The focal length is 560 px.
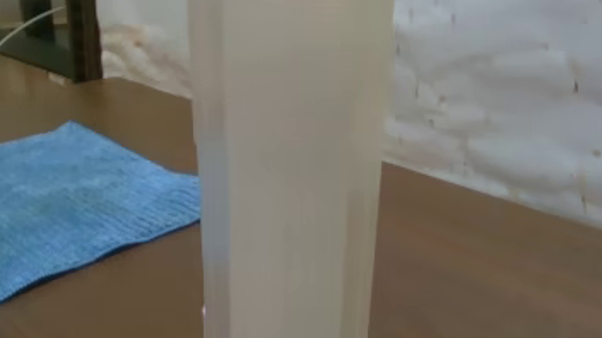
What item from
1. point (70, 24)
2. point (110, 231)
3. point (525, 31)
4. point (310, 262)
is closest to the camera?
point (310, 262)

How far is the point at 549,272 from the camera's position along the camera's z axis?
41.2 centimetres

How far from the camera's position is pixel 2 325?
338mm

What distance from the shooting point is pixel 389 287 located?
1.274 feet

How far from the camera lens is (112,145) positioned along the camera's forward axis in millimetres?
618

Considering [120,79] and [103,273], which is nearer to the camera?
[103,273]

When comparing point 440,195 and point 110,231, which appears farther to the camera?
point 440,195

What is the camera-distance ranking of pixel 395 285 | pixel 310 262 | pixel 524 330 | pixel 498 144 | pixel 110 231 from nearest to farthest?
1. pixel 310 262
2. pixel 524 330
3. pixel 395 285
4. pixel 110 231
5. pixel 498 144

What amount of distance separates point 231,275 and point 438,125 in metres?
0.51

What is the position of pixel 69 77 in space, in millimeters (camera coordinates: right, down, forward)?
(-460, -181, 1105)

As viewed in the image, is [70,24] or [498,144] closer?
[498,144]

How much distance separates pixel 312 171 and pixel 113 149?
580mm

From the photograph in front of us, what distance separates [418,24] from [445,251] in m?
0.23

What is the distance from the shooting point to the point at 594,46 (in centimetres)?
45.3

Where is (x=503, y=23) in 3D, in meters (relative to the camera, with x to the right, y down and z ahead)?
(0.175, -0.126, 0.496)

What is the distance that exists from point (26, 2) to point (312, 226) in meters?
1.51

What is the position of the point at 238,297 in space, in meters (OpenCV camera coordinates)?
(-0.008, 0.016, 0.070)

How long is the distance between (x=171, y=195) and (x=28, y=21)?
3.350ft

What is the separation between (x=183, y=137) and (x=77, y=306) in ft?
1.07

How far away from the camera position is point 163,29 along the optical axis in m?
0.82

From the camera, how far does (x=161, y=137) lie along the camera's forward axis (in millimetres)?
656

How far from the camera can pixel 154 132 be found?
67.5 centimetres

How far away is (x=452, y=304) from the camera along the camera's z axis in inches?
14.63
